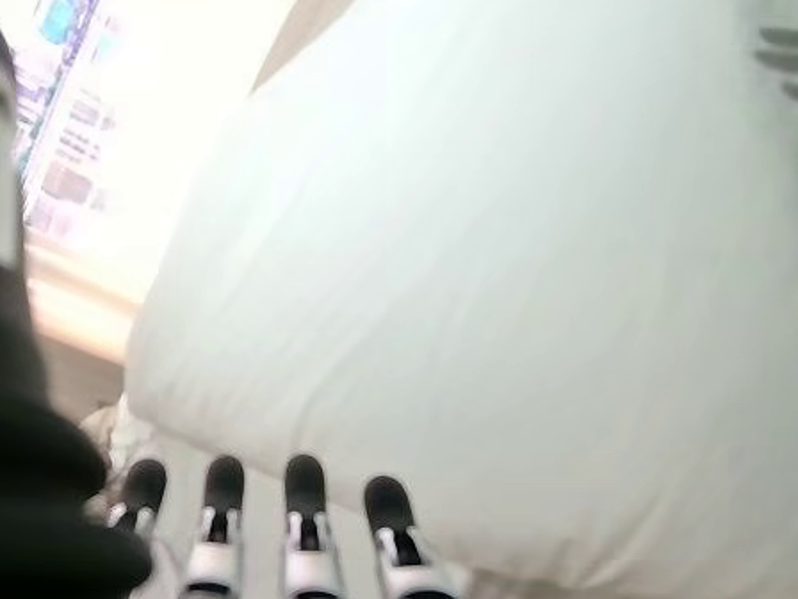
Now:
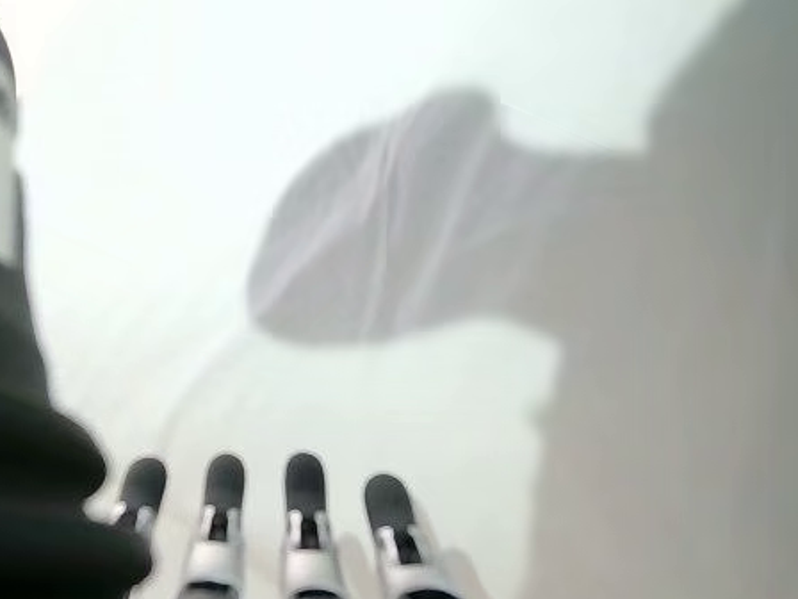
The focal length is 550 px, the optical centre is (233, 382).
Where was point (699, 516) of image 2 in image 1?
[642, 482]
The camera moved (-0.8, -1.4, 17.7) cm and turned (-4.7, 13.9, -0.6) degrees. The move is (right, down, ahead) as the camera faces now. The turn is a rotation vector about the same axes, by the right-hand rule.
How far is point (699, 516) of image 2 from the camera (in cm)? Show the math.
In image 1: (642, 482)
Lens distortion: too large to triangulate
Depth ≈ 18.4 cm
